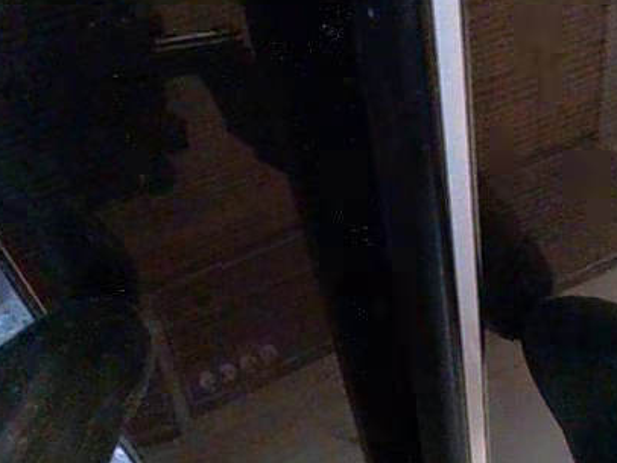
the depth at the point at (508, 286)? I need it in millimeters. approximately 100 millimeters
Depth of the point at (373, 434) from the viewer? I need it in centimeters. approximately 12.7 centimeters
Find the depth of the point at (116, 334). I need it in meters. approximately 0.083 meters
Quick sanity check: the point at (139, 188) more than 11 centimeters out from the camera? no
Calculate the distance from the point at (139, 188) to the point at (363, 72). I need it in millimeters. approximately 35 millimeters
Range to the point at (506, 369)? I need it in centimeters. approximately 10.7 centimeters
